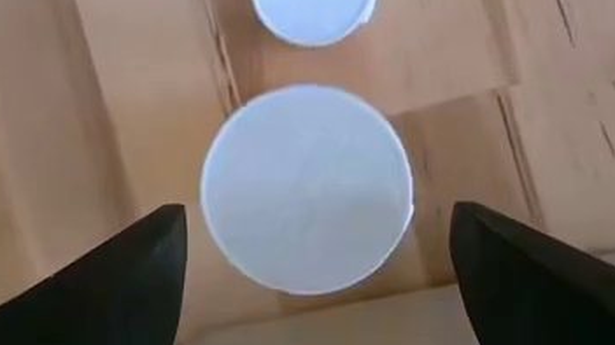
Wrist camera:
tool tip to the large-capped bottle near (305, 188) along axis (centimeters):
1.2
